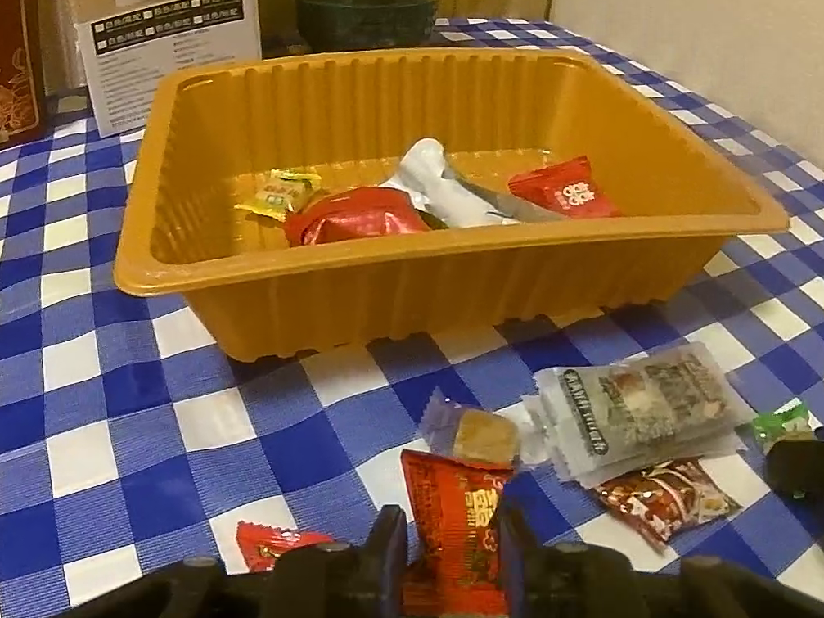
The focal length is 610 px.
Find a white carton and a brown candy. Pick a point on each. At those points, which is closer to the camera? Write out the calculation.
White carton: pixel (169, 10), depth ≈ 33.5 cm
Brown candy: pixel (484, 435), depth ≈ 21.1 cm
Comparison: 21.1 < 33.5
Closer to the camera: brown candy
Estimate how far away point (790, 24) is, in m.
0.42
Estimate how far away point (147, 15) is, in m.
0.33
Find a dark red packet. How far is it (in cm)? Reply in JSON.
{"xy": [668, 501], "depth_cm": 19.3}
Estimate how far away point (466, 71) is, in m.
0.35
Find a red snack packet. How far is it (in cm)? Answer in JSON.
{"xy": [460, 509], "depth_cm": 15.8}
